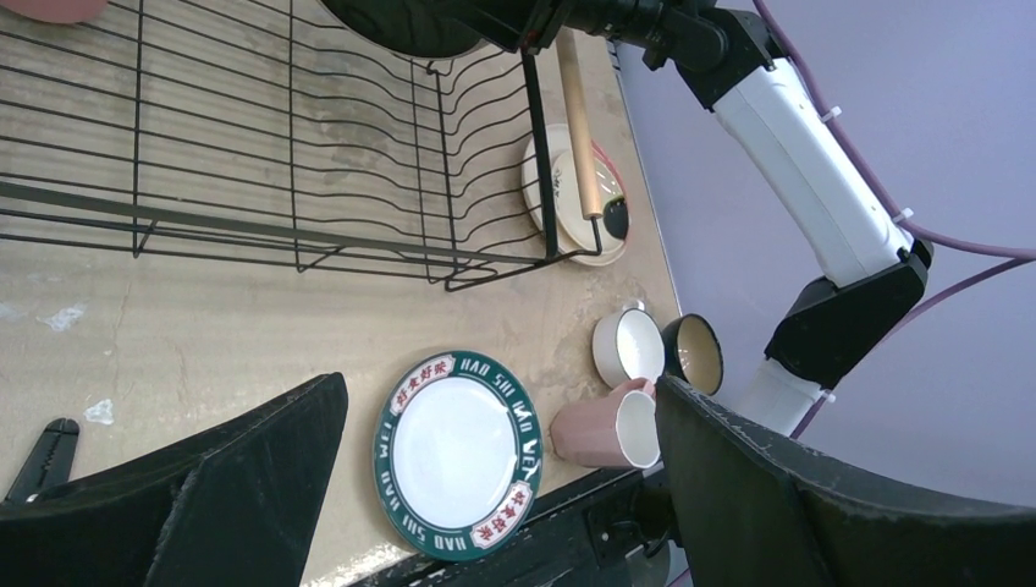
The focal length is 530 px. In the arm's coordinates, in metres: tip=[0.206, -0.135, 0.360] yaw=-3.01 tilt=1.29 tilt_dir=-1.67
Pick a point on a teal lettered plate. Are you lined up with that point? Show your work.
Teal lettered plate: pixel (458, 439)
Going straight down, the gripper lands at: (215, 453)
Offset right in the picture: about 0.219 m
Offset up in the picture: about 0.027 m
Picture right, in the arm's axes = (cos(yaw), sin(yaw)) = (cos(-3.01), sin(-3.01)) = (-0.991, -0.131)
Picture up, in the arm's axes = (-sin(yaw), cos(yaw)) = (0.131, -0.991)
Move = offset right * picture right + offset up * picture up = 0.219 * (-0.991, -0.131) + 0.027 * (0.131, -0.991) = (-0.213, -0.055) m
New position = tip + move = (0.206, -0.135) + (-0.213, -0.055) = (-0.007, -0.190) m
Length of the move = sqrt((-0.213)^2 + (-0.055)^2) = 0.220 m
Lined up (within 0.02 m)? 0.220 >= 0.02, so no
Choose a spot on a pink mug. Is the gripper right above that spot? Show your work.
Pink mug: pixel (602, 428)
Going straight down, the gripper lands at: (215, 453)
Offset right in the picture: about 0.343 m
Offset up in the picture: about 0.041 m
Picture right, in the arm's axes = (cos(yaw), sin(yaw)) = (cos(-3.01), sin(-3.01)) = (-0.991, -0.131)
Picture up, in the arm's axes = (-sin(yaw), cos(yaw)) = (0.131, -0.991)
Move = offset right * picture right + offset up * picture up = 0.343 * (-0.991, -0.131) + 0.041 * (0.131, -0.991) = (-0.335, -0.086) m
New position = tip + move = (0.206, -0.135) + (-0.335, -0.086) = (-0.129, -0.221) m
Length of the move = sqrt((-0.335)^2 + (-0.086)^2) = 0.346 m
Lined up (within 0.02 m)? 0.346 >= 0.02, so no
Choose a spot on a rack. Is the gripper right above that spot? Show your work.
Rack: pixel (225, 135)
Going straight down, the gripper lands at: (215, 453)
Offset right in the picture: about -0.047 m
Offset up in the picture: about 0.268 m
Picture right, in the arm's axes = (cos(yaw), sin(yaw)) = (cos(-3.01), sin(-3.01)) = (-0.991, -0.131)
Picture up, in the arm's axes = (-sin(yaw), cos(yaw)) = (0.131, -0.991)
Move = offset right * picture right + offset up * picture up = -0.047 * (-0.991, -0.131) + 0.268 * (0.131, -0.991) = (0.082, -0.259) m
New position = tip + move = (0.206, -0.135) + (0.082, -0.259) = (0.288, -0.394) m
Length of the move = sqrt(0.082^2 + (-0.259)^2) = 0.272 m
Lined up (within 0.02 m)? 0.272 >= 0.02, so no
